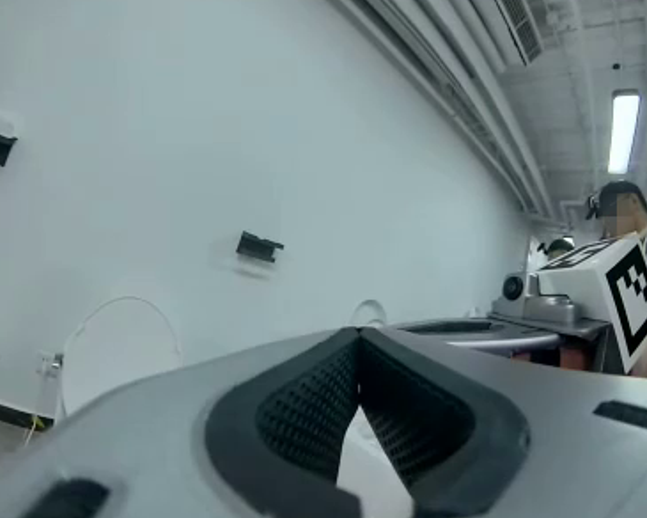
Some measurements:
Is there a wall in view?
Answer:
Yes.
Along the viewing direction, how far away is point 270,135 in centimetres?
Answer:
About 111.8 centimetres.
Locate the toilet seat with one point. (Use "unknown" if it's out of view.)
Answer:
unknown
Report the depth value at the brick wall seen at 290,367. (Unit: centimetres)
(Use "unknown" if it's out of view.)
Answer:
unknown
